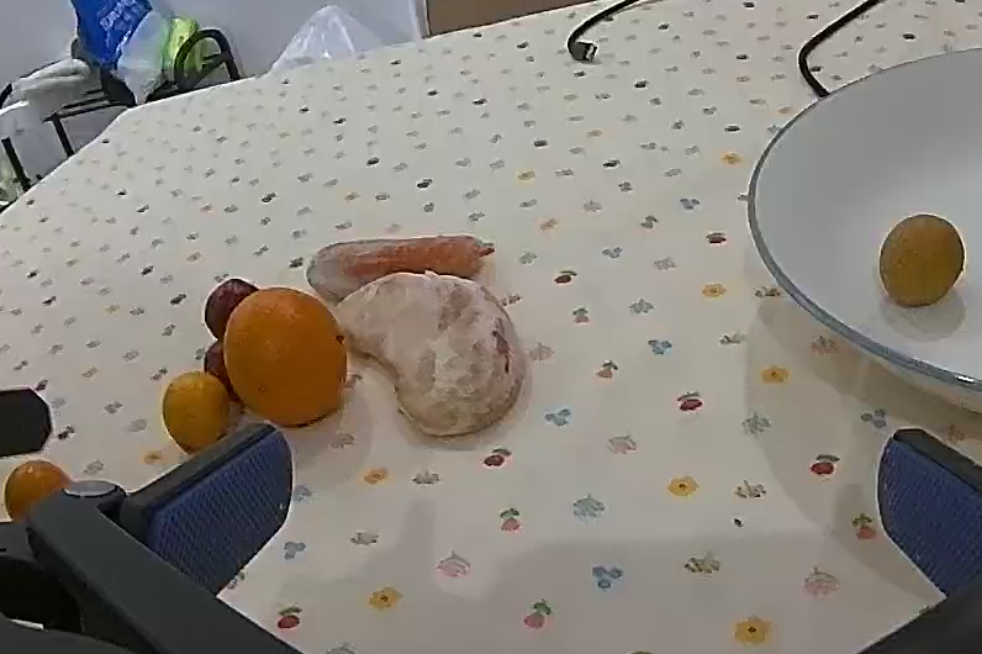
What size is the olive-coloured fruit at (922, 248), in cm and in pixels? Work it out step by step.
Actual size ≈ 2.7 cm
Edge pixels: (922, 215), (922, 306)
Size in the image = 306 - 215 = 91 px
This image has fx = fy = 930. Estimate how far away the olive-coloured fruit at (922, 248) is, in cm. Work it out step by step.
Distance = focal length · actual size / size in the image = 930 · 2.7 / 91 = 27.6 cm
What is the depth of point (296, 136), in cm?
52.9
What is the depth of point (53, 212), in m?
0.517
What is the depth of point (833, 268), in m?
0.276
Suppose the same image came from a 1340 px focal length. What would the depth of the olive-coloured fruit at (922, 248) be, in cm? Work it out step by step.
Distance = focal length · actual size / size in the image = 1340 · 2.7 / 91 = 39.8 cm
